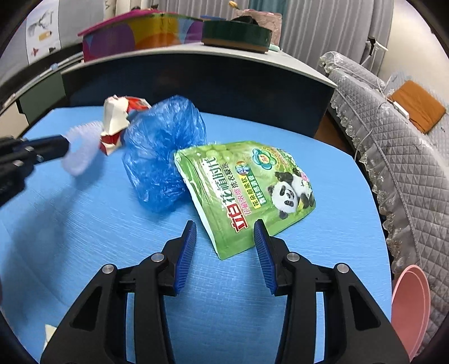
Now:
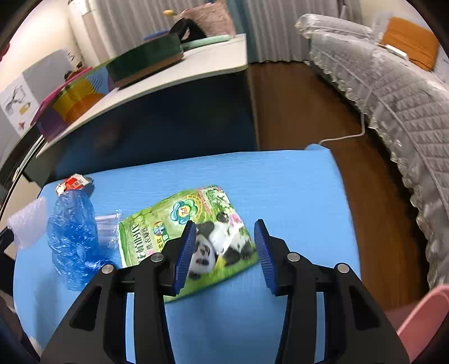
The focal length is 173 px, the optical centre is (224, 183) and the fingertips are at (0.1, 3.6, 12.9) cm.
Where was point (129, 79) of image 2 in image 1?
[219, 41]
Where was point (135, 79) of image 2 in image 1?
[223, 45]
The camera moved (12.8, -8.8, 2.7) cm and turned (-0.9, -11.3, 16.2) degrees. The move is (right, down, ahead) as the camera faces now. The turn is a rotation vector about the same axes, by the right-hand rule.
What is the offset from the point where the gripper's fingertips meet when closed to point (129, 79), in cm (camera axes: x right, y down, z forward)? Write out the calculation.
Match in image 1: (219, 41)
Lens distortion: too large to triangulate
Depth ≈ 20.6 cm
Right of the camera ≈ -15.1 cm
Down from the camera ≈ -16.6 cm
Offset = (right, down, depth) − fingertips = (-15.1, -16.6, 20.6) − (0.1, 3.6, 12.9) = (-15.2, -20.2, 7.7) cm
Is that point where the fingertips would close? no
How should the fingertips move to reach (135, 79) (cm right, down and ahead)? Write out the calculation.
Match in image 1: (223, 45)
Lens distortion: too large to triangulate
Depth ≈ 20.8 cm
Right of the camera ≈ -14.0 cm
Down from the camera ≈ -16.3 cm
Offset = (right, down, depth) − fingertips = (-14.0, -16.3, 20.8) − (0.1, 3.6, 12.9) = (-14.1, -19.9, 7.9) cm
Is that point where the fingertips would close? no
